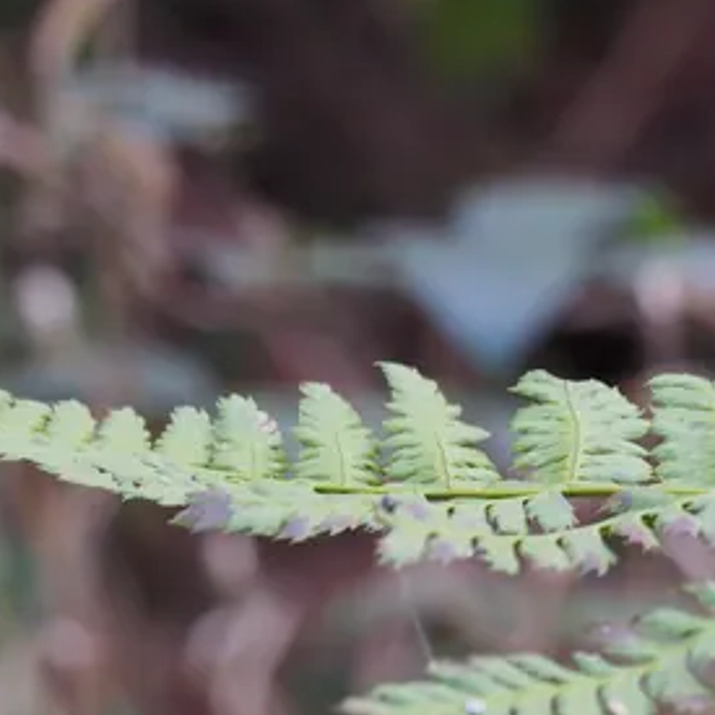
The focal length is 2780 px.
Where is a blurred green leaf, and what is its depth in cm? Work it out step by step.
Pixel: (510, 258)
Endpoints: (427, 310), (633, 185)
Apparent size = √((633 − 427)² + (310 − 185)²) = 241 px
Actual size ≈ 4.3 cm
Depth = focal length × actual size ÷ apparent size = 2780 × 4.3 ÷ 241 = 49.6 cm
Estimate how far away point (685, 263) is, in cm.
50.5
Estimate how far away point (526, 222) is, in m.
0.509
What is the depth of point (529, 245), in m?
0.499
